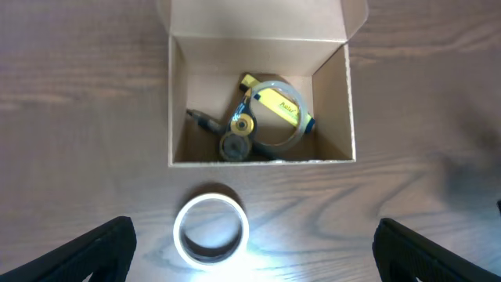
<question>Placing cropped thumbnails of the lid and the white tape roll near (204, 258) side by side in their original left-to-right order, which would be at the right end, the white tape roll or the lid?</question>
<answer>the lid</answer>
<question>Suppose this picture is shown in an ordinary, unmirrored preview. Does the white tape roll appear on the right or left side of the lid?</question>
<answer>left</answer>
<question>If y grows downward from the top of the photo, does the white tape roll have a smaller y than the lid?</question>
<answer>no</answer>
<question>Measuring distance in pixels from the image's bottom edge, which of the white tape roll or the lid is closer?</question>
<answer>the white tape roll</answer>
